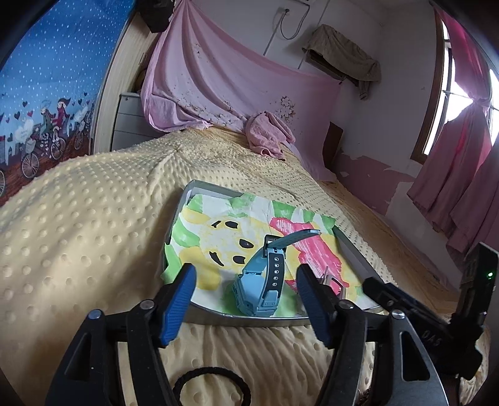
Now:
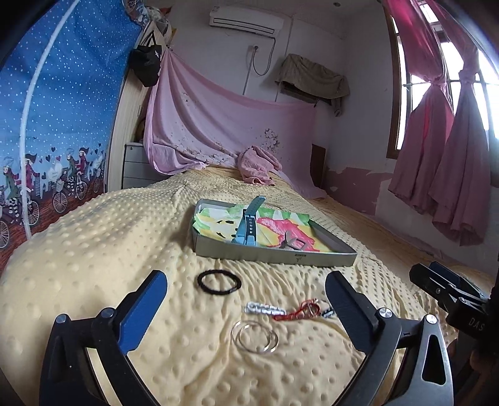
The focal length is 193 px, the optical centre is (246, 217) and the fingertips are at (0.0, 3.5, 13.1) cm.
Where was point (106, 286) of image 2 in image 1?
out of view
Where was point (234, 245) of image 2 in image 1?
[243, 314]
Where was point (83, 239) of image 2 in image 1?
out of view
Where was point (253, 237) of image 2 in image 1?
[275, 293]
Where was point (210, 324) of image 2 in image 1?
out of view
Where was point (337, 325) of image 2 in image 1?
out of view
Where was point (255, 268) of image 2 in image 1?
[272, 350]
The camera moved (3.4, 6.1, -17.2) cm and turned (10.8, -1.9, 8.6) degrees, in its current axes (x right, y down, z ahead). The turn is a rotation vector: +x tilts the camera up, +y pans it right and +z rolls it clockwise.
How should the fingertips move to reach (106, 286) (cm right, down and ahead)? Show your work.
In image 1: out of view, so can't triangulate
Depth by eye ≈ 12.5 cm
Right of the camera ≈ -12.0 cm
Down from the camera ≈ 5.9 cm
From the fingertips = (right, down, depth) - fingertips = (-12.0, 5.9, 12.5) - (0.0, 3.5, 13.1) = (-12.0, 2.4, -0.6) cm
Is that point where the fingertips would close? no
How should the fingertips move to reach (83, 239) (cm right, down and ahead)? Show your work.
In image 1: out of view, so can't triangulate
Depth by eye ≈ 15.3 cm
Right of the camera ≈ -17.8 cm
Down from the camera ≈ 2.4 cm
From the fingertips = (right, down, depth) - fingertips = (-17.8, 2.4, 15.3) - (0.0, 3.5, 13.1) = (-17.8, -1.1, 2.2) cm
Is that point where the fingertips would close? no
